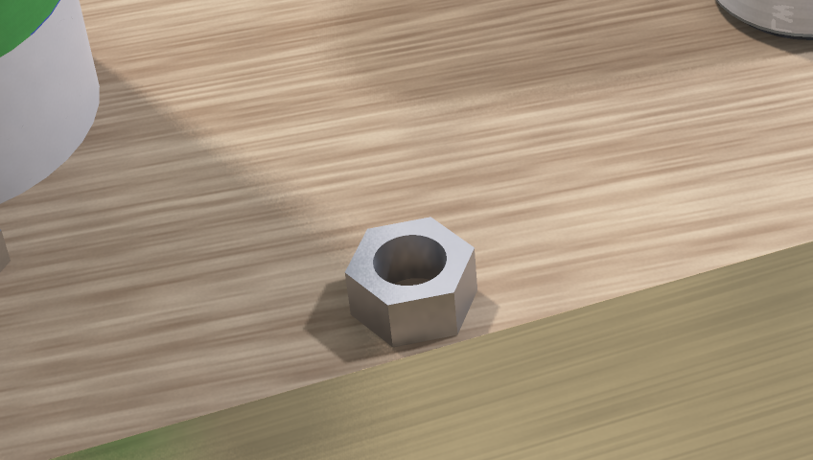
The 3D distance between point <63, 264> and the nut at pixel <406, 261> comes to 83 mm.
The depth of point <58, 205> is 475 mm.
Measured in 3D, the distance from point <438, 264> to point <757, 127> is 94 mm.
In this image, the depth of the nut at pixel <406, 261> is roughly 442 mm.
Between point <322, 435> and point <757, 127>, the one closer to the camera is point <322, 435>.
From the viewpoint of this photo, point <438, 264> is 439 mm away.
